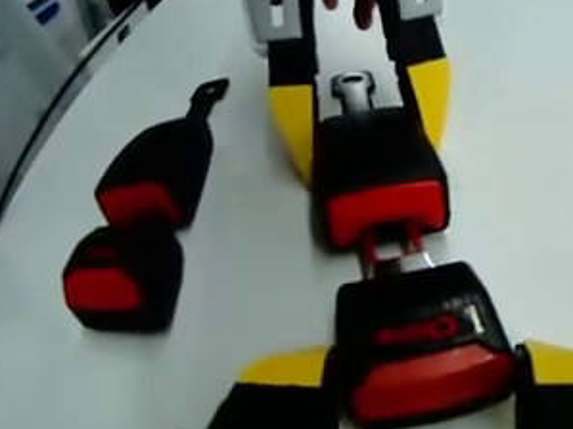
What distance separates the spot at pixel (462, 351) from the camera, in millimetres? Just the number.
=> 97
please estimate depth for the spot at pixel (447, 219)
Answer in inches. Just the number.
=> 5.8
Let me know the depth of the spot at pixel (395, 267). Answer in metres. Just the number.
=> 0.139
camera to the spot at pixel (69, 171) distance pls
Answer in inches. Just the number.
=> 11.0
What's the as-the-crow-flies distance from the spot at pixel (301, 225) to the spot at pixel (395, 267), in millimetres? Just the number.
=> 56
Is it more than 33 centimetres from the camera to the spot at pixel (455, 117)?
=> Nope
